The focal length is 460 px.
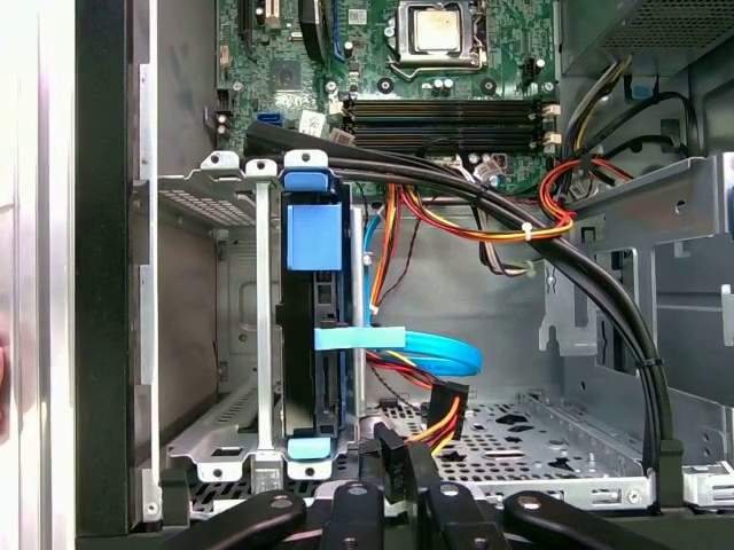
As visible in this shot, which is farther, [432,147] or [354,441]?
[432,147]

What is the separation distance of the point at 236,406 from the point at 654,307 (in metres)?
0.230

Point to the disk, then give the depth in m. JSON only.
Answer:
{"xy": [312, 241], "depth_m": 0.180}

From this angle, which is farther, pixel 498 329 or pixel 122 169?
pixel 498 329

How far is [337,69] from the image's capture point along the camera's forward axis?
12.75 inches

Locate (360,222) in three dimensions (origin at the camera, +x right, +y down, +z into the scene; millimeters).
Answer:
(-3, -25, 192)

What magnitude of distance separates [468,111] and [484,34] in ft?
0.196

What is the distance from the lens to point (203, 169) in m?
0.179

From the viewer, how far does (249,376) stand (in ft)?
1.076

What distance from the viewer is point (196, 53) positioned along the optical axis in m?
0.279

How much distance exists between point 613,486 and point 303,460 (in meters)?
0.119

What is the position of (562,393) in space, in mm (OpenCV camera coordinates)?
(146, 84, 337)

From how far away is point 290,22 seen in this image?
0.323 m

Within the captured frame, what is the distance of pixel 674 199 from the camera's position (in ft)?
0.689

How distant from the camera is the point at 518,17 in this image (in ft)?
1.082

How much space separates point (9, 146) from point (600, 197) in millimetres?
409

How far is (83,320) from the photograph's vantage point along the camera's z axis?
16.0cm

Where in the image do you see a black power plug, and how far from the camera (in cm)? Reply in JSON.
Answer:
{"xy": [446, 405], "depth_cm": 18.8}
